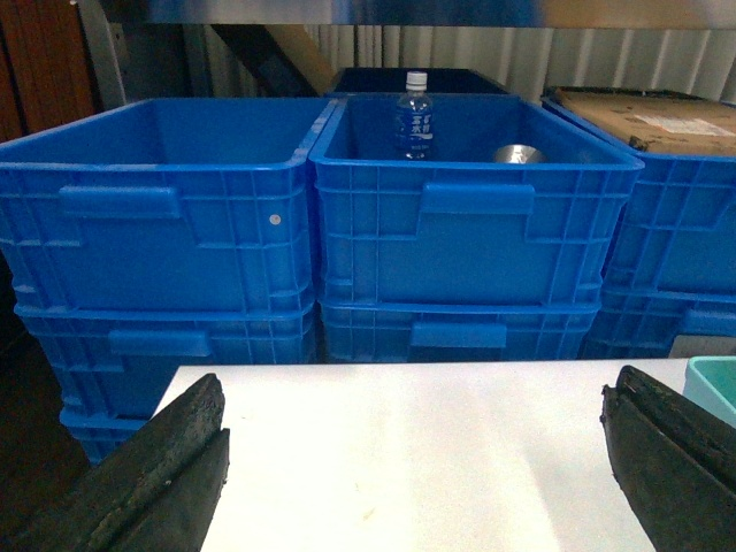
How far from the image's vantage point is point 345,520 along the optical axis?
34.5 cm

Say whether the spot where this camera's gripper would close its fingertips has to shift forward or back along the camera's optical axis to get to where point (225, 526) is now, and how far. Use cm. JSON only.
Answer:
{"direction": "forward", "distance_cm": 24.1}

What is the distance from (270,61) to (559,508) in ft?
3.792

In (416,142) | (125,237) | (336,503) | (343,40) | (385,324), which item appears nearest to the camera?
(336,503)

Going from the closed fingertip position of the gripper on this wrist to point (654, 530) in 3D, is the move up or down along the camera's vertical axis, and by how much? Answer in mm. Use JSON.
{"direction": "down", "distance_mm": 21}

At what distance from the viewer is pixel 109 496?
0.215 feet

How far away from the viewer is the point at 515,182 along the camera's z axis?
16.91 inches

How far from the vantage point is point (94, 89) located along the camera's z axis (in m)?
0.775

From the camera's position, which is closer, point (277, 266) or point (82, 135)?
point (277, 266)

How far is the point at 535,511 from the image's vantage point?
0.351 m

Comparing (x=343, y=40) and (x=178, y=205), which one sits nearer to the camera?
(x=178, y=205)

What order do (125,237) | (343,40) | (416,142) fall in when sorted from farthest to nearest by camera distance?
(343,40) > (416,142) > (125,237)

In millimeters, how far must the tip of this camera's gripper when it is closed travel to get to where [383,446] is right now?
328

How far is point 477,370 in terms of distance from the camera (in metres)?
0.491

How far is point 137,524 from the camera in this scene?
0.224 feet

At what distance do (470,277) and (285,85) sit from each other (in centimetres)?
92.2

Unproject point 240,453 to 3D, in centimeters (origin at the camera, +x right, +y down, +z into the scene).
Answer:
(-11.5, 14.3, 39.9)

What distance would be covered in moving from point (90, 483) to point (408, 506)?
12.82 inches

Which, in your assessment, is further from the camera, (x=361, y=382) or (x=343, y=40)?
(x=343, y=40)

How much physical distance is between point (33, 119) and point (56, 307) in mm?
524

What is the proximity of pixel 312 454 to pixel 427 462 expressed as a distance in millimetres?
98

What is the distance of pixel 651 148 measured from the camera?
48.4 centimetres

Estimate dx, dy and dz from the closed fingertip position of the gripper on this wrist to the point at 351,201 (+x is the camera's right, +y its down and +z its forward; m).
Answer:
(-0.031, -0.105, 0.341)

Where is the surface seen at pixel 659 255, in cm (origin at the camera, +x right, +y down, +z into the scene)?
(32.0, -3.6, 51.5)

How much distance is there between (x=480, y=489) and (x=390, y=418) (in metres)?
0.104

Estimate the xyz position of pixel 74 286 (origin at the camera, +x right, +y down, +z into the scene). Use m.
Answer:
(-0.304, -0.001, 0.469)

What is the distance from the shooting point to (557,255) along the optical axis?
18.71 inches
